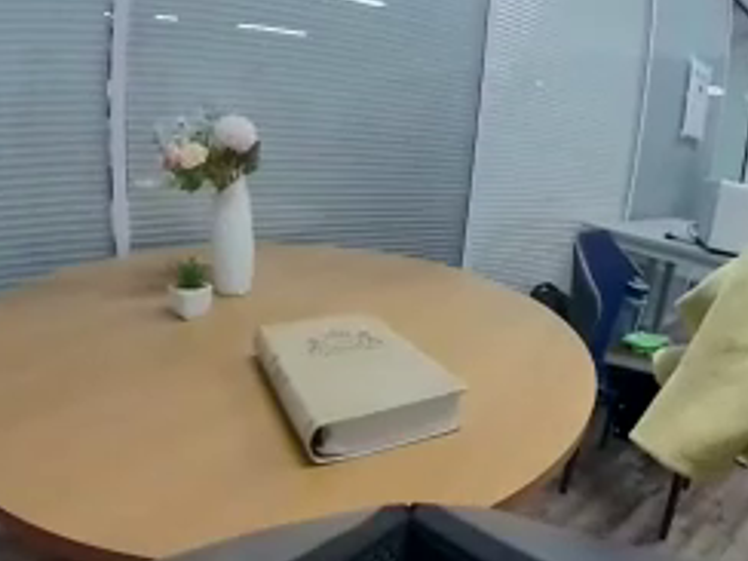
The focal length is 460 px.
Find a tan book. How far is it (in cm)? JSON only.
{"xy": [357, 390], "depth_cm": 41.3}
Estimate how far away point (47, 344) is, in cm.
51.4
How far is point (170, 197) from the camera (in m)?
1.03
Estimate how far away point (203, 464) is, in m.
0.35
